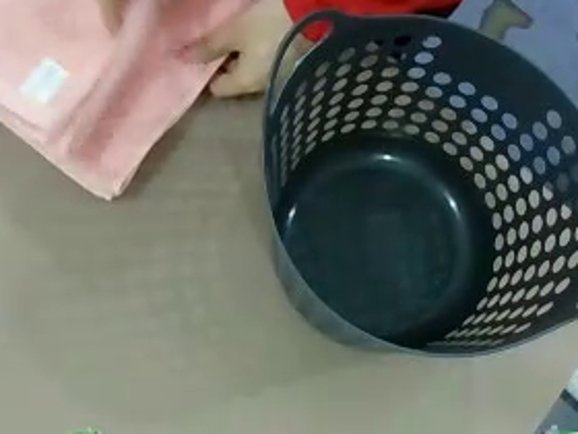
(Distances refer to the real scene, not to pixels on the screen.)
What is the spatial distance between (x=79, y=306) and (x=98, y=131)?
0.153 metres

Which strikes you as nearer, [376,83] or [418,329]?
[376,83]

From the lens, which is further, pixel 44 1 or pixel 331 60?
pixel 44 1

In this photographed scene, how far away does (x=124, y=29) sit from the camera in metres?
0.626

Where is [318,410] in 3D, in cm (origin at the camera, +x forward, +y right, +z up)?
(63.1, 2.6, -16.6)

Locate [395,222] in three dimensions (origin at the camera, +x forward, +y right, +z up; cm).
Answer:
(68.3, 9.8, -0.4)

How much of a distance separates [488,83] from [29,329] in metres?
0.434

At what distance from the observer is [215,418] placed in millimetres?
618

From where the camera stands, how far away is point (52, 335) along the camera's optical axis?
0.621m

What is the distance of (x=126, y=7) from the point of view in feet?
2.037

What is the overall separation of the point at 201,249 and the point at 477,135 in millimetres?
259

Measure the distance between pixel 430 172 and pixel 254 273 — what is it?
0.615 ft

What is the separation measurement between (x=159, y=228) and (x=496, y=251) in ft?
0.981

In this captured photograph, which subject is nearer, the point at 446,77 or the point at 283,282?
the point at 446,77

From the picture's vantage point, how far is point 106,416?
0.608 m

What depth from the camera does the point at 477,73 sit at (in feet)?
1.842

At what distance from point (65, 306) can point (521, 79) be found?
42.2 centimetres

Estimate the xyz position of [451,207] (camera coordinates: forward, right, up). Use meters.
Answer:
(0.691, 0.152, 0.009)

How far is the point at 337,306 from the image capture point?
2.152ft

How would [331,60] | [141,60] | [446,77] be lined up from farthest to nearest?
[141,60] > [446,77] > [331,60]

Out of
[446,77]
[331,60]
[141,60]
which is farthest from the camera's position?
[141,60]

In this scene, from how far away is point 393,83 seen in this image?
1.934ft

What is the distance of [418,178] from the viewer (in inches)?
27.20
